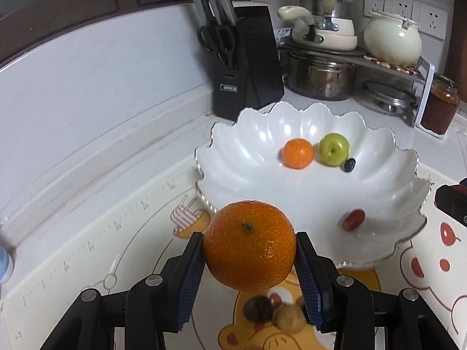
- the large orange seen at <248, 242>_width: 4.3 centimeters
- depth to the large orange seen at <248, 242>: 9.4 centimeters
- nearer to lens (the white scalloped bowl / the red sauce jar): the white scalloped bowl
